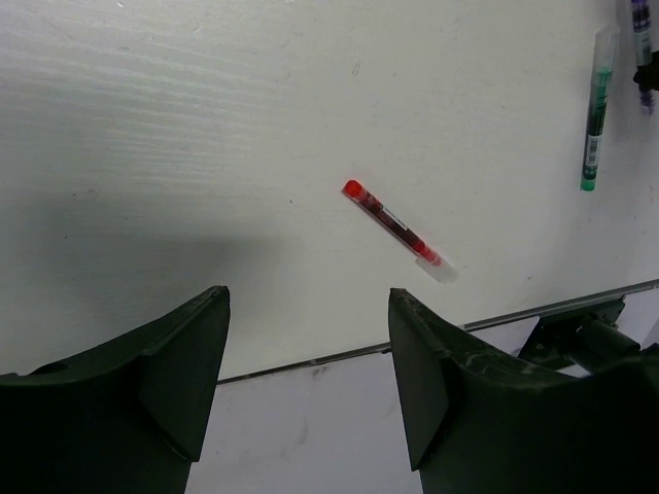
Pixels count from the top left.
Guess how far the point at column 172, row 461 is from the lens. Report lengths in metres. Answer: It's about 0.095 metres away.
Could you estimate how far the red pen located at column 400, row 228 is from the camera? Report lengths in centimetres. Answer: Depth: 27.4 centimetres.
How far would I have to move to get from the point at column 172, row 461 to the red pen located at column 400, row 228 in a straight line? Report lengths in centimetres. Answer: Close to 20.9 centimetres.
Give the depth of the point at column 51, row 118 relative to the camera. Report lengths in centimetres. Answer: Its depth is about 15.9 centimetres.
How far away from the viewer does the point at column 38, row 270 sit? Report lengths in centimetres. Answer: Its depth is about 18.4 centimetres.
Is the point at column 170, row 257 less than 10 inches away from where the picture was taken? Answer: yes
